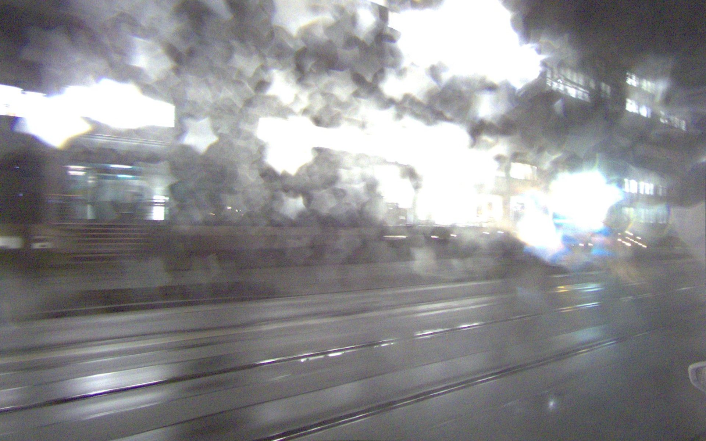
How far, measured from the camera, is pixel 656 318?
20.9 ft

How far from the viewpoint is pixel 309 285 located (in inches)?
362

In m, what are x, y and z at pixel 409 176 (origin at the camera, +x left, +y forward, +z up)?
(-3.94, 26.50, 3.28)

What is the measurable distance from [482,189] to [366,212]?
41.6ft

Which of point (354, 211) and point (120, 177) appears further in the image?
point (354, 211)

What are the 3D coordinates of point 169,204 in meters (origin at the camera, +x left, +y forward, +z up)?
(7.87, 15.29, 0.77)

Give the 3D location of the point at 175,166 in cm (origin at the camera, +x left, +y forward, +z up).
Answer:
(858, 1723, 261)

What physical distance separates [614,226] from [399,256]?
10.5 metres

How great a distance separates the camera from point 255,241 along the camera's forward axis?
19.2 meters

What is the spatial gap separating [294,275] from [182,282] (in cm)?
326

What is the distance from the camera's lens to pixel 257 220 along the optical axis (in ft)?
63.4

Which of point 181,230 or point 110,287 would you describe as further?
point 181,230

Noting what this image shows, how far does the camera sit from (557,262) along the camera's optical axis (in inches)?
590

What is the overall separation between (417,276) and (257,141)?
39.7ft

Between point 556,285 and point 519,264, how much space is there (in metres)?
3.98

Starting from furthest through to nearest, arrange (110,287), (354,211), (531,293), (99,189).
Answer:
(354,211) → (99,189) → (531,293) → (110,287)

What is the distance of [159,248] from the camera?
15013mm

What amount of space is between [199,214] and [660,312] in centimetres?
1766

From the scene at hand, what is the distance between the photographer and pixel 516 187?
108 feet

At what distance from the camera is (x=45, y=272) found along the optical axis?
6799 millimetres

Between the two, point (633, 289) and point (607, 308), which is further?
point (633, 289)

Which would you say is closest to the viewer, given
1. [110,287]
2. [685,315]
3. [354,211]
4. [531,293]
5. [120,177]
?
[685,315]

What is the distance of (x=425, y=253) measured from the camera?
17.1 m
